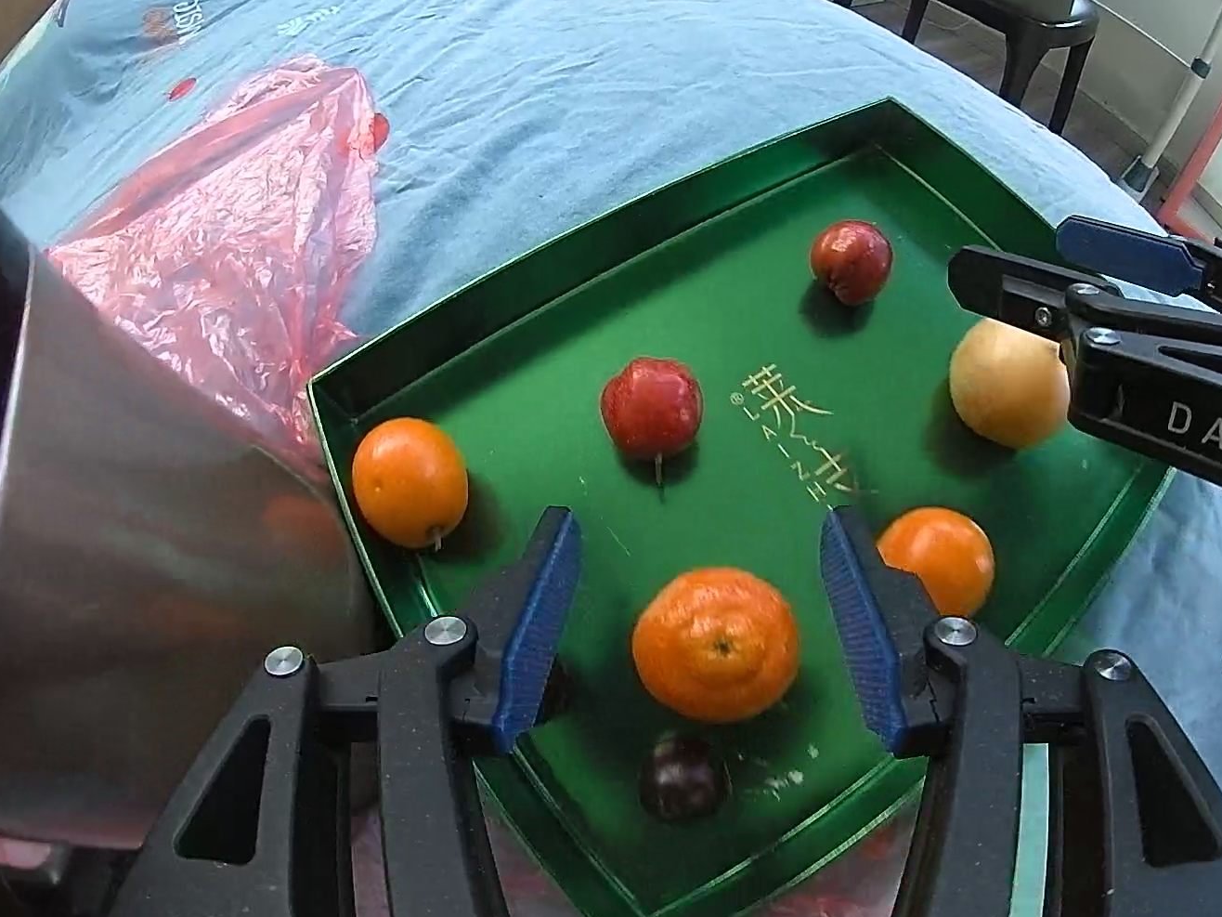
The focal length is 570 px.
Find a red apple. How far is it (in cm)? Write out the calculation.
Position in the image: (652, 407)
Opposite edges: (618, 449), (688, 368)
Apparent size = √((688 − 618)² + (449 − 368)²) = 107 px
Real size ≈ 3.4 cm
Distance = focal length × real size / apparent size = 570 × 3.4 / 107 = 18.1 cm
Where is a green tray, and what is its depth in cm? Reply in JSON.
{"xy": [889, 108], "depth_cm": 26.1}
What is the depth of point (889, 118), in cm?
26.5
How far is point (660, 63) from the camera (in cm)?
32.2
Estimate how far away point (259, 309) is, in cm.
20.0
